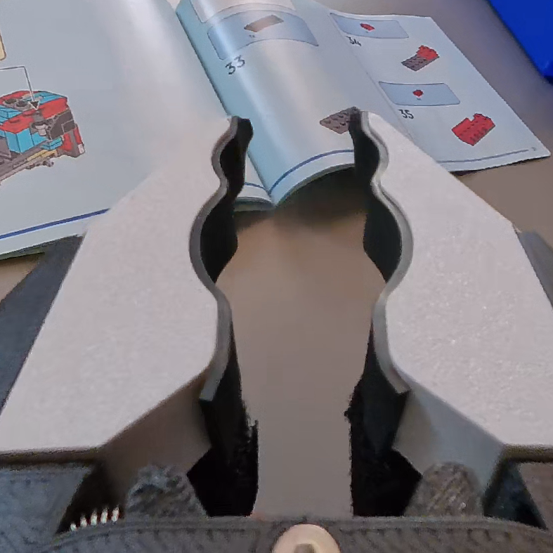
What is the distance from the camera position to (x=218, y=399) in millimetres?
76

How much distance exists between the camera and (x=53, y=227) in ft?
0.612

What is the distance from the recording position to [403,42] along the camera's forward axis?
32.2cm

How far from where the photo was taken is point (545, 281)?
0.278ft

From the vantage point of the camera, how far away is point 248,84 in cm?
23.5

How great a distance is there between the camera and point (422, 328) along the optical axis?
0.259 feet

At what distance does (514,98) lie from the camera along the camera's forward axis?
0.331 meters

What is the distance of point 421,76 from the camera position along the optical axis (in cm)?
30.8
